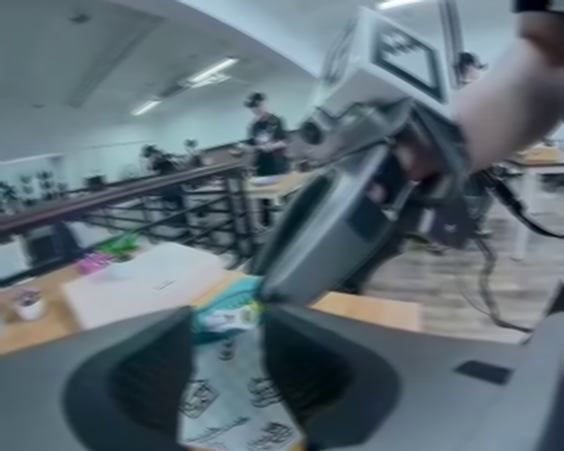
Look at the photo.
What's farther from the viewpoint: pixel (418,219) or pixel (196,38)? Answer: Pixel (196,38).
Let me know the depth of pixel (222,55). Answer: Approximately 398.0cm.
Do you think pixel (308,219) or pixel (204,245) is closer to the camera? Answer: Pixel (308,219).
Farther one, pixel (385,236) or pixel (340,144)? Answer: Pixel (340,144).
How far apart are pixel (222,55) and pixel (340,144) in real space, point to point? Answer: Approximately 539.8cm.
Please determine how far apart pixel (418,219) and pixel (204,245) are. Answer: Approximately 269.4cm.
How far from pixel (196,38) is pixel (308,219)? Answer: Approximately 469.9cm.
